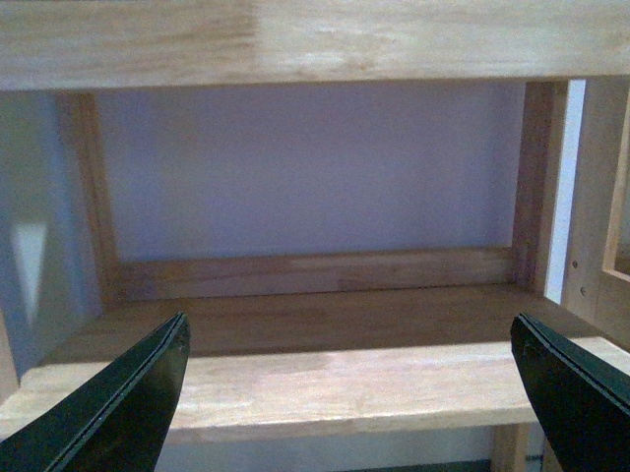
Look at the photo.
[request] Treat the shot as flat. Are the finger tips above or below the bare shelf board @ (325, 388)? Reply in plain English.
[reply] In the shot, the finger tips are above the bare shelf board @ (325, 388).
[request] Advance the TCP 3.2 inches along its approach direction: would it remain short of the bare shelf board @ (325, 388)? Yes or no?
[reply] yes
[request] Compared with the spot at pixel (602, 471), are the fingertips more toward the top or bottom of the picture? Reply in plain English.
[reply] The fingertips are nearer the top of the picture than the spot at pixel (602, 471).
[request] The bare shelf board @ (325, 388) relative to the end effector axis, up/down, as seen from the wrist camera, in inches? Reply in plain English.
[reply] Shift 9.4 inches down to line up.
